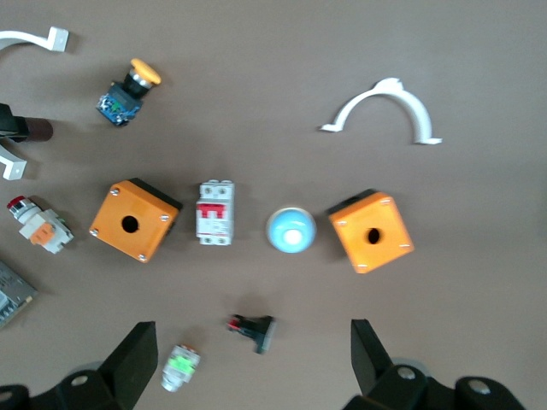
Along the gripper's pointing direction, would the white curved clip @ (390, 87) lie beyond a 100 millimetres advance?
yes
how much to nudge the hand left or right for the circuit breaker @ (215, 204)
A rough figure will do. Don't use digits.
left by fifty-seven millimetres
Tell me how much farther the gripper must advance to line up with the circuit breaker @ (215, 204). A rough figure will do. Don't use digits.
two hundred twenty-eight millimetres
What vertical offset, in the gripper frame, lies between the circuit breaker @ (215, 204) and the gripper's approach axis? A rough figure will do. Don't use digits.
up by thirty-six millimetres
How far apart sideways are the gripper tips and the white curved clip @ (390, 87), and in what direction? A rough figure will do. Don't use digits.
right by one hundred fifty-seven millimetres
